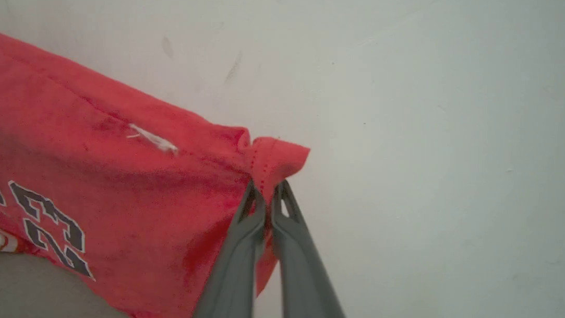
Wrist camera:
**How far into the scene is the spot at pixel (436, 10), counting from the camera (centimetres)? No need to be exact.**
The camera is 15 centimetres from the spot at pixel (436, 10).

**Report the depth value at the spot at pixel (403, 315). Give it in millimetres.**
The spot at pixel (403, 315) sits about 242 millimetres away.

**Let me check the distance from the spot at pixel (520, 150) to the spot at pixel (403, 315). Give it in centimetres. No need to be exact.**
roughly 17 centimetres

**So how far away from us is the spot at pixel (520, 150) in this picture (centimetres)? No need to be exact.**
I'd estimate 18 centimetres.

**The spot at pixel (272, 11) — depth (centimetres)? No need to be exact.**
That's 16 centimetres.

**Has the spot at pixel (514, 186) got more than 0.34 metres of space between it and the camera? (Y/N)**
N

